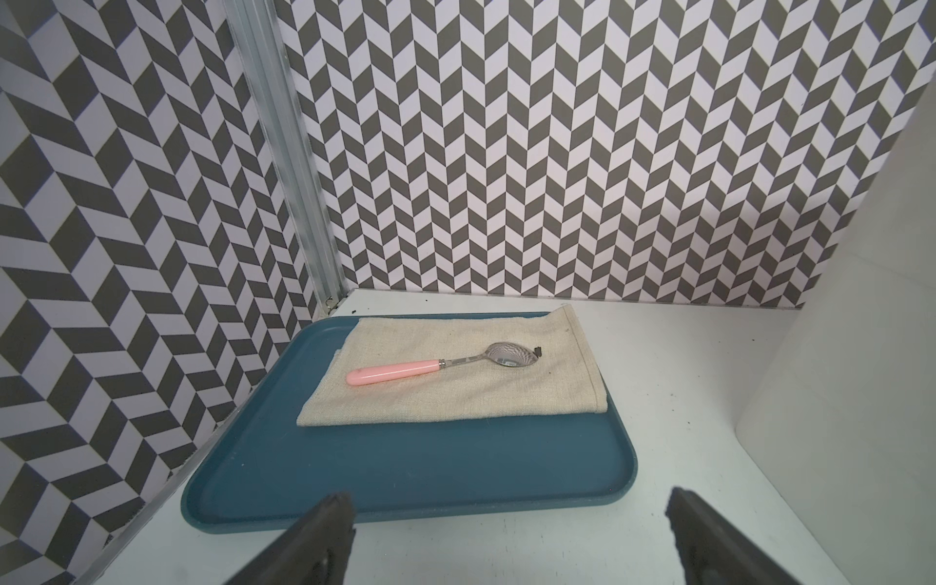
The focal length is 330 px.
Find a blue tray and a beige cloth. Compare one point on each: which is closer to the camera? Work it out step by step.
Blue tray: at (508, 464), depth ~ 25.0 cm
Beige cloth: at (557, 386), depth ~ 29.4 cm
Comparison: 25.0 < 29.4
Closer to the camera: blue tray
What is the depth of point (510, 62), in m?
0.374
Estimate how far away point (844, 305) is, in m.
0.190
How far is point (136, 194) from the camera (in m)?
0.261
